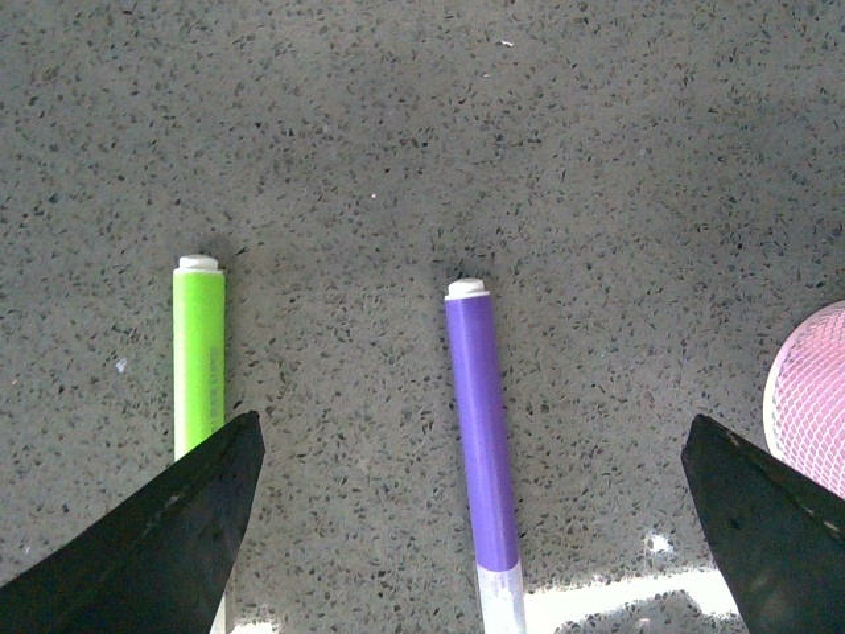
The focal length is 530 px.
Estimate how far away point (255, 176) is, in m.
0.177
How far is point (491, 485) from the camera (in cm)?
17.6
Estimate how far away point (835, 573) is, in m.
0.068
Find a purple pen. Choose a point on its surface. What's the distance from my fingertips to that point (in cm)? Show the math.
Where the fingertips would meet: at (467, 435), depth ≈ 10.2 cm
Purple pen: at (473, 353), depth ≈ 17.4 cm
Forward = object depth - fingertip depth = 17.4 - 10.2 = 7.2 cm
Right of the fingertips ≈ 0.8 cm
Down from the fingertips ≈ -1.2 cm
Total distance = √(forward² + right² + down²) = √(7.2² + 0.8² + (-1.2)²) = 7.3 cm
